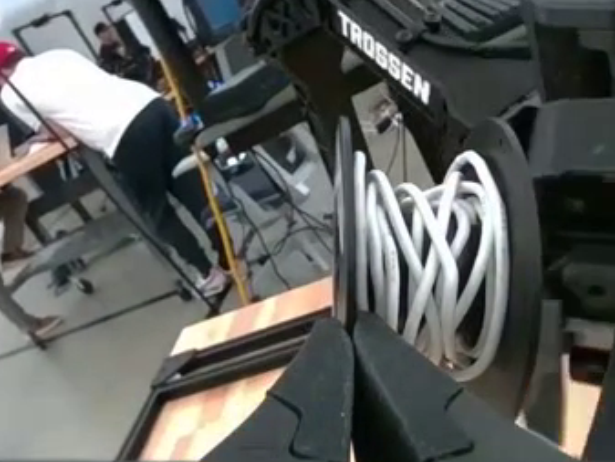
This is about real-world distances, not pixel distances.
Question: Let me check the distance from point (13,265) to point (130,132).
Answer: 1.575 meters

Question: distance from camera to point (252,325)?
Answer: 0.871 meters

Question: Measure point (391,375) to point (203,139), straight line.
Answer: 1.028 meters

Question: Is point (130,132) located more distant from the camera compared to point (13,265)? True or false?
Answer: False

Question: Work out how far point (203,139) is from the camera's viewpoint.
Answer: 1.070 meters

